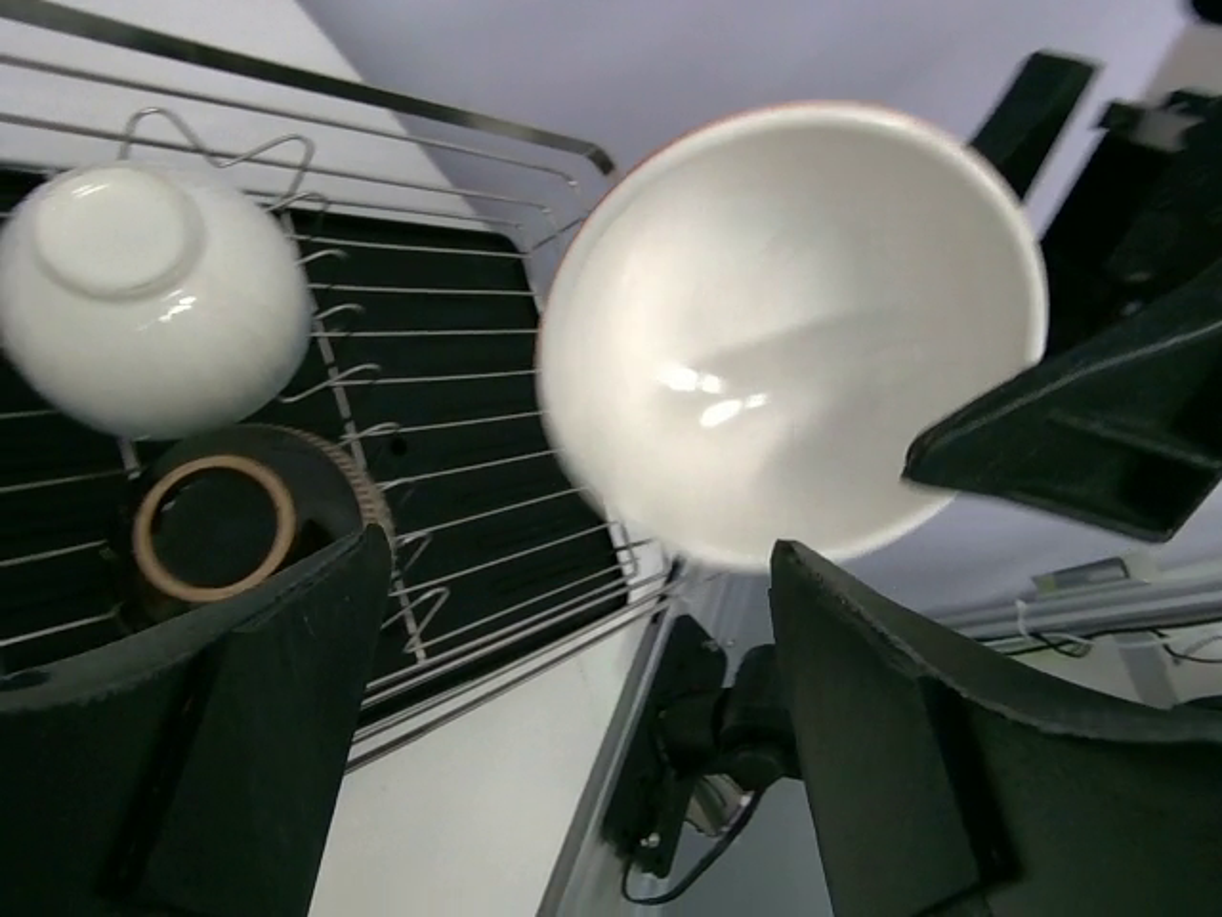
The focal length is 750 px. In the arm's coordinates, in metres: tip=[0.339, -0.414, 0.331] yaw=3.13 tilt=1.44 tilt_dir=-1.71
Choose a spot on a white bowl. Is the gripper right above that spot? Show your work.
White bowl: pixel (812, 277)
Spot straight below the gripper: (169, 715)
Gap right in the picture ≈ 0.039 m
Gap up in the picture ≈ 0.073 m
Picture right, in the arm's axes = (cos(yaw), sin(yaw)) = (cos(3.13), sin(3.13)) = (-1.000, 0.012)
Picture up, in the arm's axes = (-sin(yaw), cos(yaw)) = (-0.012, -1.000)
Move = gap right × picture right + gap up × picture up = 0.039 × (-1.000, 0.012) + 0.073 × (-0.012, -1.000) = (-0.040, -0.073) m
Target = tip + move = (0.339, -0.414) + (-0.040, -0.073) = (0.299, -0.487) m
Length of the move = √((-0.040)² + (-0.073)²) = 0.083 m
Lined up (within 0.02 m)? 0.083 ≥ 0.02, so no
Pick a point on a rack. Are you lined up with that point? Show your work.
Rack: pixel (430, 272)
Spot straight below the gripper: (169, 715)
Gap right in the picture ≈ 0.078 m
Gap up in the picture ≈ 0.296 m
Picture right, in the arm's axes = (cos(yaw), sin(yaw)) = (cos(3.13), sin(3.13)) = (-1.000, 0.012)
Picture up, in the arm's axes = (-sin(yaw), cos(yaw)) = (-0.012, -1.000)
Move = gap right × picture right + gap up × picture up = 0.078 × (-1.000, 0.012) + 0.296 × (-0.012, -1.000) = (-0.082, -0.295) m
Target = tip + move = (0.339, -0.414) + (-0.082, -0.295) = (0.257, -0.709) m
Length of the move = √((-0.082)² + (-0.295)²) = 0.306 m
Lined up (within 0.02 m)? 0.306 ≥ 0.02, so no
